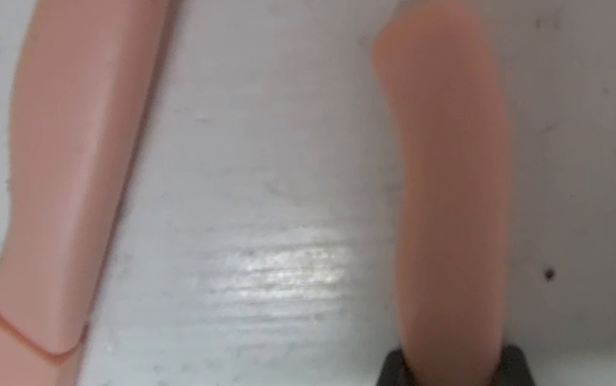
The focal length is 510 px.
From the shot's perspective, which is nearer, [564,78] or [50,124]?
[564,78]

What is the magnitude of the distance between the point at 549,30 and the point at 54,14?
7.1 centimetres

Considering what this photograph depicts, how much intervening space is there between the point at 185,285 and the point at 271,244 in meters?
0.02

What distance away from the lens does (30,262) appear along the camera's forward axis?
10.0 centimetres

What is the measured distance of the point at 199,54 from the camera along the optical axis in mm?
81

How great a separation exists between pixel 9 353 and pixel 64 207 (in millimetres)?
30

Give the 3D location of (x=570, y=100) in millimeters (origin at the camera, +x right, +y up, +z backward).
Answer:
(39, 12, -69)

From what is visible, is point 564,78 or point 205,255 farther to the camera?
point 205,255

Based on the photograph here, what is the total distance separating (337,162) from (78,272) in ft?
0.15

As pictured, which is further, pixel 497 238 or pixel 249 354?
pixel 249 354

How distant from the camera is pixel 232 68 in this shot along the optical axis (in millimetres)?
81

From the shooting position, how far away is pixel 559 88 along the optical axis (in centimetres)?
6.8

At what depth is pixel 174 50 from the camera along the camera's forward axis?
3.23 inches

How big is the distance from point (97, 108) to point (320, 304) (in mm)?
45

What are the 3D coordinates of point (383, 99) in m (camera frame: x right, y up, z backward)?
(0.011, 0.013, -0.076)

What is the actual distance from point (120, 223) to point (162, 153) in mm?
15

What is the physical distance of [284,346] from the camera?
100mm

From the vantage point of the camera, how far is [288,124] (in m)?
0.08

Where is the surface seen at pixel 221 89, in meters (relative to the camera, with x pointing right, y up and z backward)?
(-0.012, 0.015, -0.082)

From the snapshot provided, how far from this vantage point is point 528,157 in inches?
2.91

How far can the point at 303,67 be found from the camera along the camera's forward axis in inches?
3.06
